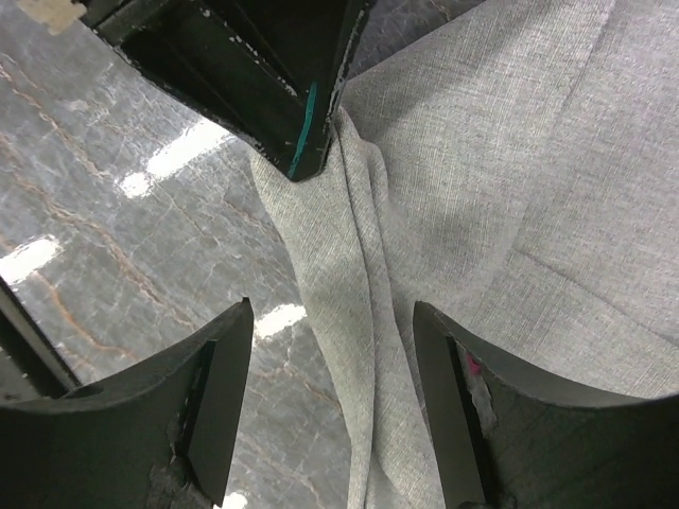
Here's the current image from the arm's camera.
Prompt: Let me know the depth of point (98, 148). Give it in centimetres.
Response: 19.1 cm

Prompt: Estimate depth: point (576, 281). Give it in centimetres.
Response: 19.2 cm

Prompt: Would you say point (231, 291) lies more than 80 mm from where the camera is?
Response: yep

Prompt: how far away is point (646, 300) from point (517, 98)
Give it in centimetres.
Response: 11.3 cm

